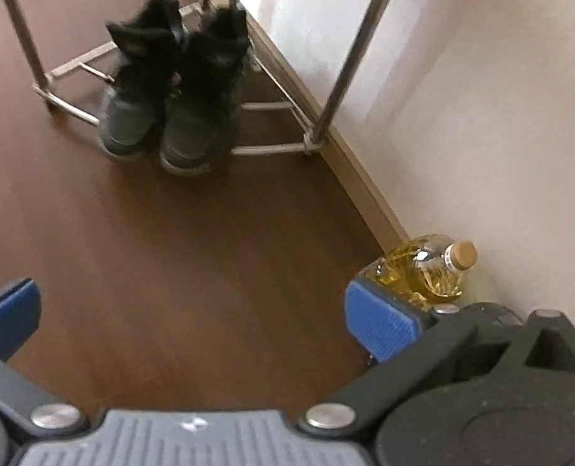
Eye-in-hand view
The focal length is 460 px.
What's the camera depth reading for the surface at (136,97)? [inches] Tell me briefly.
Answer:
Roughly 25.7 inches.
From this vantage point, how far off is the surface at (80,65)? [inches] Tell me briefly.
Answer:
The surface at (80,65) sits about 29.5 inches away.
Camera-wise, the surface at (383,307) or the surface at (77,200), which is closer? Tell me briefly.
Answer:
Going with the surface at (383,307).
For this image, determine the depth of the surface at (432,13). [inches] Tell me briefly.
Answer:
Estimated at 18.5 inches.
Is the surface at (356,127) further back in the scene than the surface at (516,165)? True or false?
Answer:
True
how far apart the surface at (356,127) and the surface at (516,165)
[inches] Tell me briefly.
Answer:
Looks like 11.9 inches.
